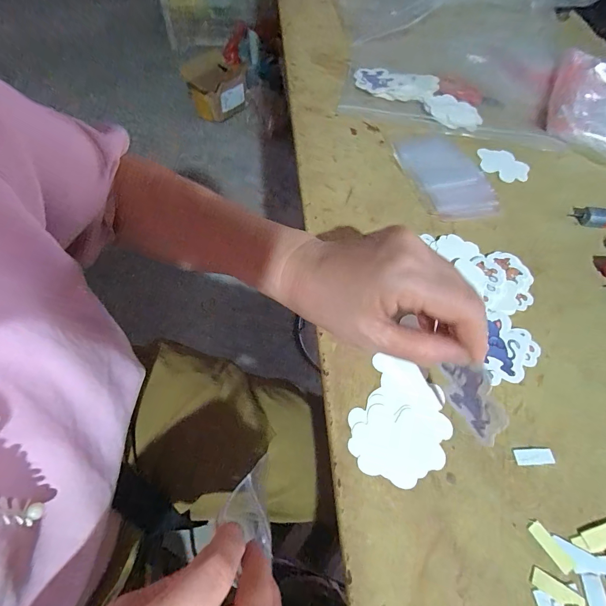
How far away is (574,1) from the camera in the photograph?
23.83 inches

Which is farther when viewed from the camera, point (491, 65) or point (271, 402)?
point (491, 65)

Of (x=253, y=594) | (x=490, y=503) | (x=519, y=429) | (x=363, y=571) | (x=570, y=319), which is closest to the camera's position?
(x=253, y=594)

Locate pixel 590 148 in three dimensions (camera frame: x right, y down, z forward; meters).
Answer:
(0.353, -0.190, 0.424)

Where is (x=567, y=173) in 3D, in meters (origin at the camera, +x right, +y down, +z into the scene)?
(0.318, -0.156, 0.416)

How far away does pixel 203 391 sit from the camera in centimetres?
35.4

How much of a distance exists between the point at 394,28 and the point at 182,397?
617mm

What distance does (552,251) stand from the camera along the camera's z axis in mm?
355

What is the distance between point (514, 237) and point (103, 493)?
17.29 inches

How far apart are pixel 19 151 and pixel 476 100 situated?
53.8cm

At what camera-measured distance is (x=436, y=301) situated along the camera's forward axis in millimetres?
181

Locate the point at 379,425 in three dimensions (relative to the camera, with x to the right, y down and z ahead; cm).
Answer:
(5.7, 9.0, 25.5)

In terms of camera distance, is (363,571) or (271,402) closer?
(363,571)

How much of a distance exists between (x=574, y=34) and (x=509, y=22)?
0.200 m

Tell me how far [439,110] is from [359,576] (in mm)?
499

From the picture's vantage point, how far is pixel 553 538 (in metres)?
0.225

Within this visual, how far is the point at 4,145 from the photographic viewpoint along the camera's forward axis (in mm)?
204

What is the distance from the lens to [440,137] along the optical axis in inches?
17.02

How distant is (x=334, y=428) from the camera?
0.255 meters

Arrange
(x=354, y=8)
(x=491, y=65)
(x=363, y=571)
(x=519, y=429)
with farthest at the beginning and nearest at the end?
(x=354, y=8)
(x=491, y=65)
(x=519, y=429)
(x=363, y=571)

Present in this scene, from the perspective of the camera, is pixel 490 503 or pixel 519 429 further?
pixel 519 429

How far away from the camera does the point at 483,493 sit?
238mm

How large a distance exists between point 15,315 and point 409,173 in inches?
15.08
